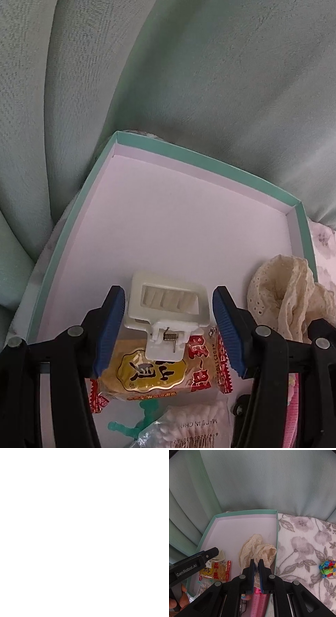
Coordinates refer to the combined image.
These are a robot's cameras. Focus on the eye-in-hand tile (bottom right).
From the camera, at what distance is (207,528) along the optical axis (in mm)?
248

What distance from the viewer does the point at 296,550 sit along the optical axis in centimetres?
16.1

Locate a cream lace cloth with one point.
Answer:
(253, 547)

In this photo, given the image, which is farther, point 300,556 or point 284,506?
point 284,506

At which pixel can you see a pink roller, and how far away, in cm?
(260,597), 10.2 cm

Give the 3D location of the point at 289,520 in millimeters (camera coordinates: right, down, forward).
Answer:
(107, -40, 211)

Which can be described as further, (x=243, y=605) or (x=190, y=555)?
(x=190, y=555)

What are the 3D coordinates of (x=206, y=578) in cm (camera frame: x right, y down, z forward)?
(-11.2, 10.5, 14.2)

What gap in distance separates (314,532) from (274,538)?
122mm

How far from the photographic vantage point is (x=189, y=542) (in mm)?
201

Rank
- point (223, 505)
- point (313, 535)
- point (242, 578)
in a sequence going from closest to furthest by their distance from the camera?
point (242, 578), point (313, 535), point (223, 505)

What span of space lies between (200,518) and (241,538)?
156 mm

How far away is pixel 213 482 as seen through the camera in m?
0.184

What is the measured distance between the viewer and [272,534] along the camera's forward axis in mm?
200

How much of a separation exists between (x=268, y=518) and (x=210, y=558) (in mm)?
190

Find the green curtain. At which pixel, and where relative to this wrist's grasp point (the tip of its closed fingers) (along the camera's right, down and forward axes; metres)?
(266,482), offset (0.028, -0.174, 0.036)

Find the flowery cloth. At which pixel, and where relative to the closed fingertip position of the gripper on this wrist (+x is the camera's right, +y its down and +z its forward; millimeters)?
(302,545), offset (118, -21, 38)

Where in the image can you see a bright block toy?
(329,568)

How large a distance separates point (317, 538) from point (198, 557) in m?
0.263

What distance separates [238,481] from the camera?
172 millimetres

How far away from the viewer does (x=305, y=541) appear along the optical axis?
0.167 metres

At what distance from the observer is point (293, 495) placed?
168mm
